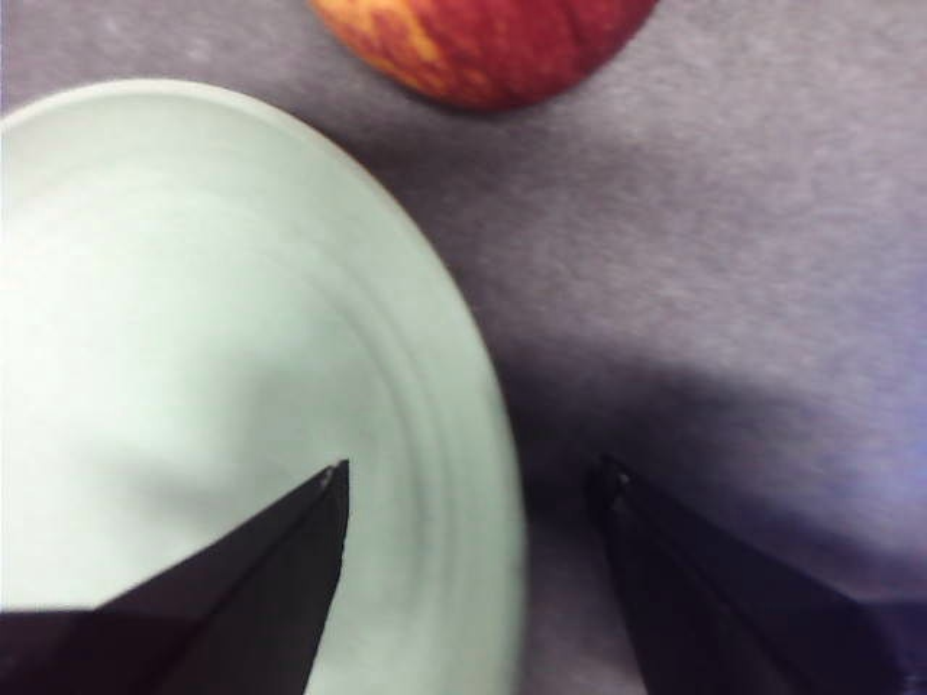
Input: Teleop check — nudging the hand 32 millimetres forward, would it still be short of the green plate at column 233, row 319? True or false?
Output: True.
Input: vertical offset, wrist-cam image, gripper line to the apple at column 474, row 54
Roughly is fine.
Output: Up 79 millimetres.
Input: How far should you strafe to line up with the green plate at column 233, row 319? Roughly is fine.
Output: Left 60 millimetres.
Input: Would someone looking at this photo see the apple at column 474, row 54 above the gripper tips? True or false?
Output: True.
